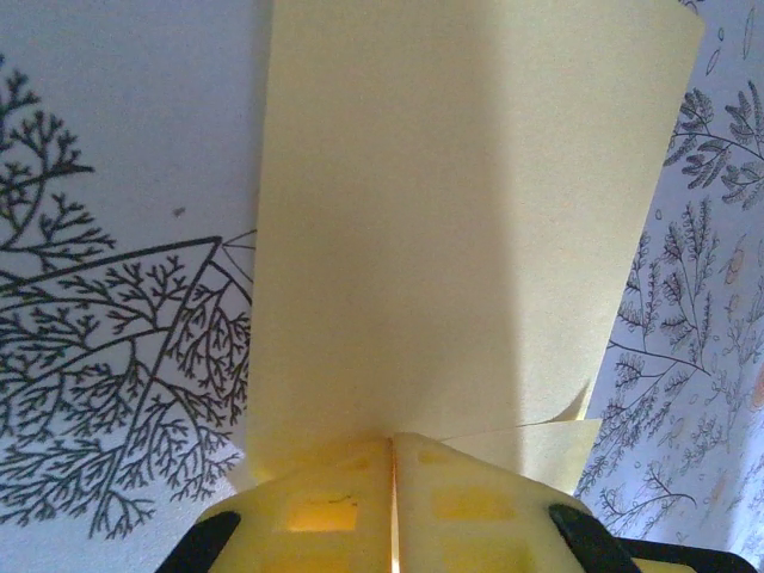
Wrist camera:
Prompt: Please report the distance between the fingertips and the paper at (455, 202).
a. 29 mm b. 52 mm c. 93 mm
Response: b.

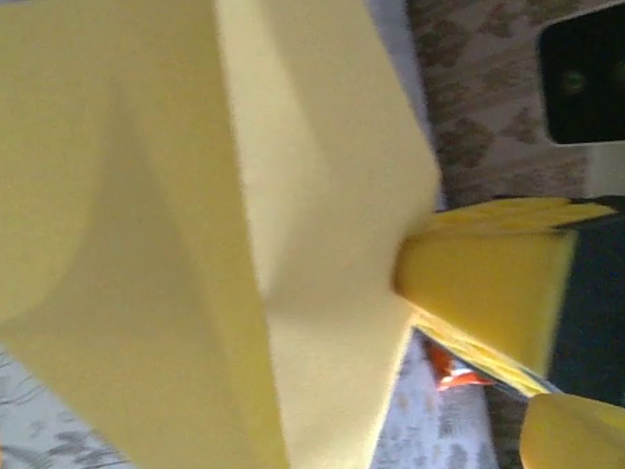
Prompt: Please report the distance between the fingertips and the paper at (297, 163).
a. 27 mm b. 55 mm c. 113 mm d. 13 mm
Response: b.

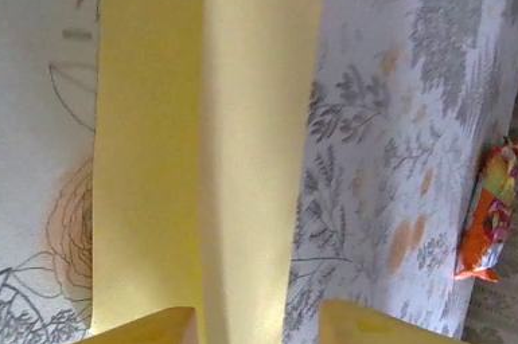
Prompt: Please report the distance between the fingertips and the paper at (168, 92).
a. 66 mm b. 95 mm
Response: a.

